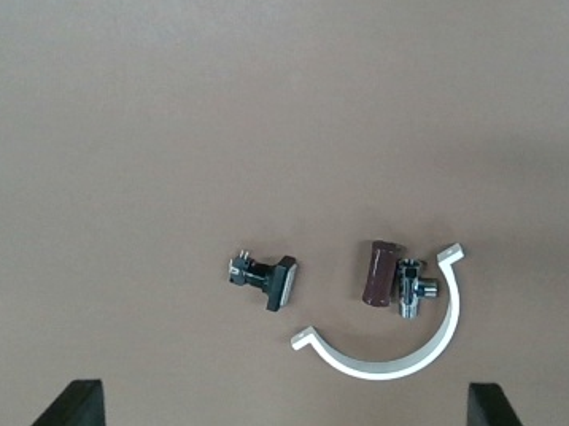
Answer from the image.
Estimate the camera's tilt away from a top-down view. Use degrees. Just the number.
16
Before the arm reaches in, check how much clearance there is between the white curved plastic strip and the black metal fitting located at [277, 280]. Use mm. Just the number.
35
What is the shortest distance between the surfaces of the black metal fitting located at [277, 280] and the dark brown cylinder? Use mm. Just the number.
70
